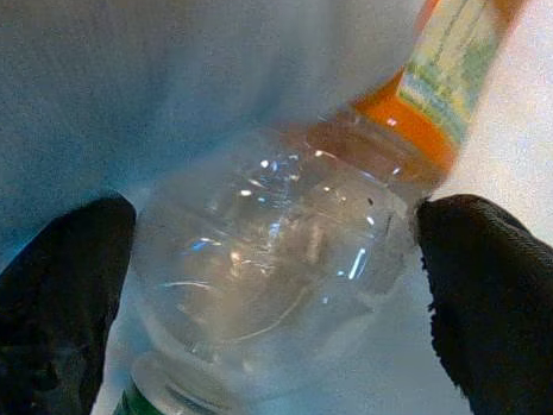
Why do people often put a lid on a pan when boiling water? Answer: A lid traps heat, so the water boils faster.
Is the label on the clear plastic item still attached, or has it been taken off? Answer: The label is still attached, wrapped around it.
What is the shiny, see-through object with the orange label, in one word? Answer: Bottle
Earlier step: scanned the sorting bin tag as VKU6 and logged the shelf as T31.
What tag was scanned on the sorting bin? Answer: VKU6
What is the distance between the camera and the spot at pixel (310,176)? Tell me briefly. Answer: 3.8 in from the camera.
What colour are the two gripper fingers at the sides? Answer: Black
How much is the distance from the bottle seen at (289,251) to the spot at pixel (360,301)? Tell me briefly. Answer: Best guess: 0.8 in.
